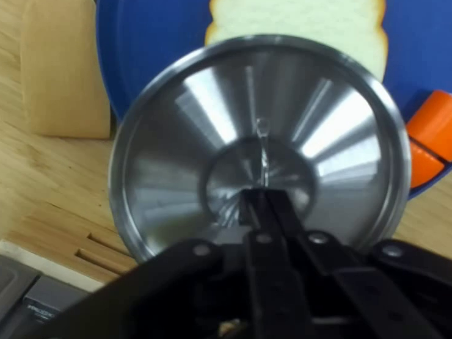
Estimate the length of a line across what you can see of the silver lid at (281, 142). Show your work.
Physical span ≈ 11.4 cm
Edge pixels: (111, 155), (406, 134)
Apparent span = √((406 - 111)² + (155 - 134)²) = 296 px
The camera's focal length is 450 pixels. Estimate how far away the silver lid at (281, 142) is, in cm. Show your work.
Distance from the camera = focal length × physical span / apparent span = 450 × 11.4 / 296 = 17.3 cm
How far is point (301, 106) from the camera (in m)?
0.170
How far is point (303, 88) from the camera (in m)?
0.168
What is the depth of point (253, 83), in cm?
16.9
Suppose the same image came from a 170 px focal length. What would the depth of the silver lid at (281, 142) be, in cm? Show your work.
Distance from the camera = focal length × physical span / apparent span = 170 × 11.4 / 296 = 6.5 cm
